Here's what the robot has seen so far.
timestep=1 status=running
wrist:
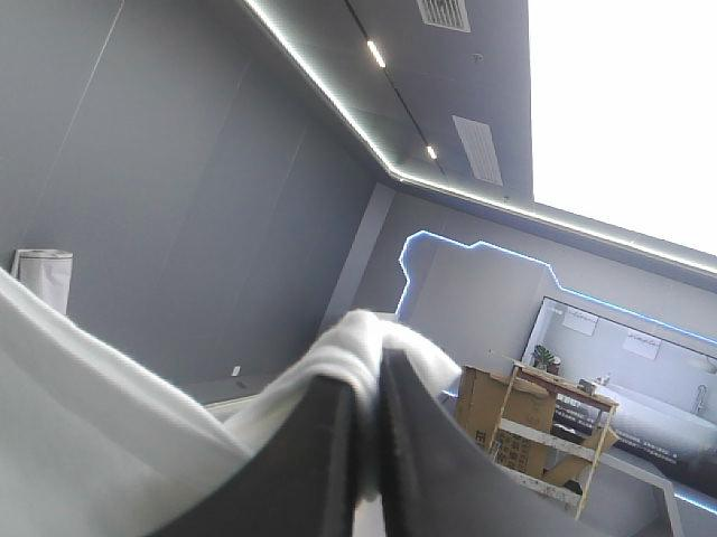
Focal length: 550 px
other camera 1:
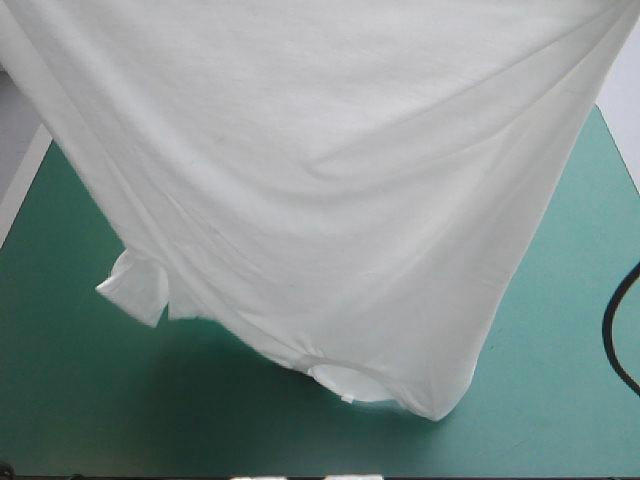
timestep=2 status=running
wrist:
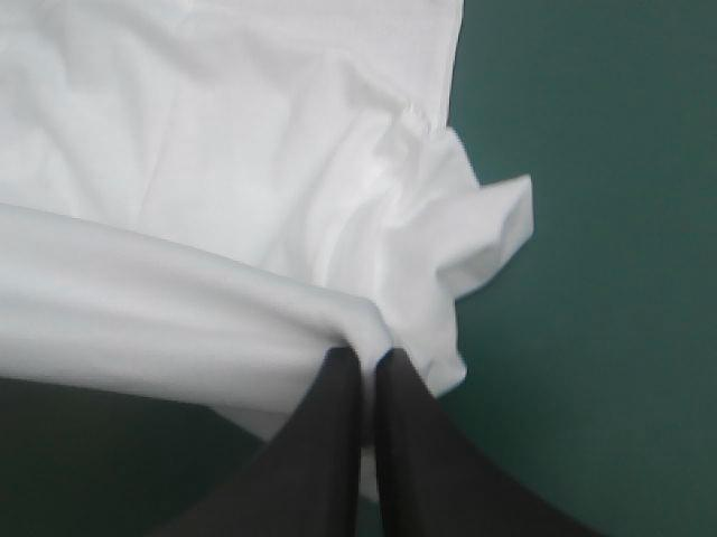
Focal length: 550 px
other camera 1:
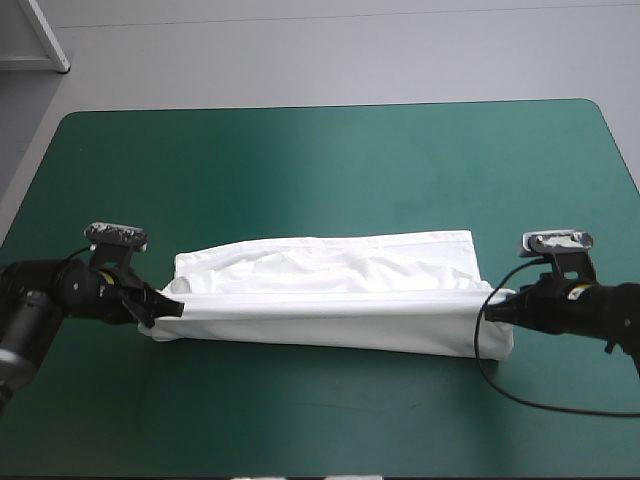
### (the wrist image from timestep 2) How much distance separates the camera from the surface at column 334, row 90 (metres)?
0.25

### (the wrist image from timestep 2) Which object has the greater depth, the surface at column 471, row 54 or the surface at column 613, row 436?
surface at column 471, row 54

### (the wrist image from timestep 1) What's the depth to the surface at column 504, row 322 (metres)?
6.86

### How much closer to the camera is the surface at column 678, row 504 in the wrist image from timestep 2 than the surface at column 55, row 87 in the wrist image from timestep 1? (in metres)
2.52

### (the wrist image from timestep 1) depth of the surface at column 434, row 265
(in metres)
7.42

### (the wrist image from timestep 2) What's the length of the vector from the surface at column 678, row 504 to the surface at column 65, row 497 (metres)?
0.26

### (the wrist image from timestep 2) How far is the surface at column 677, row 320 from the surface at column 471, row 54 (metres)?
0.15

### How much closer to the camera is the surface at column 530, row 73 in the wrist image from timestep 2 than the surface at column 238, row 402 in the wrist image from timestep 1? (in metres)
5.09

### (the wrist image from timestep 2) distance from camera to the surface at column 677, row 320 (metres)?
0.23

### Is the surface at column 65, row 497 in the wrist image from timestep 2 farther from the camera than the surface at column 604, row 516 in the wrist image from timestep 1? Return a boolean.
False

